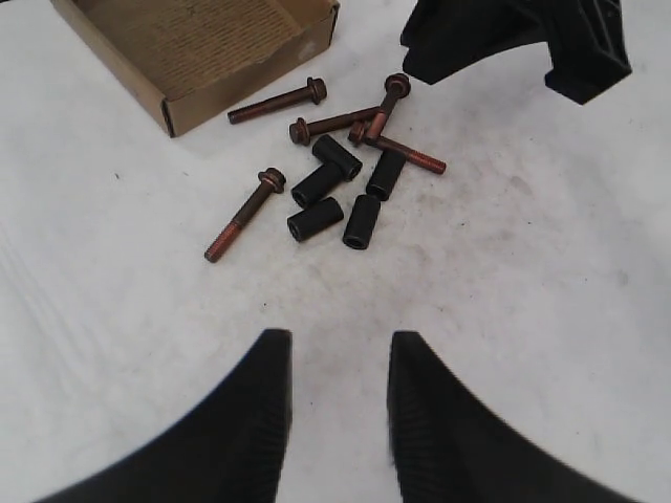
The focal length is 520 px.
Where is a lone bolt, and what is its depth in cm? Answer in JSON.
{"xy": [243, 215], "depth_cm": 33.0}
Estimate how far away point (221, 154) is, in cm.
35.8
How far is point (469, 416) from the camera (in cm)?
8.1
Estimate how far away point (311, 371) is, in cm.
30.4
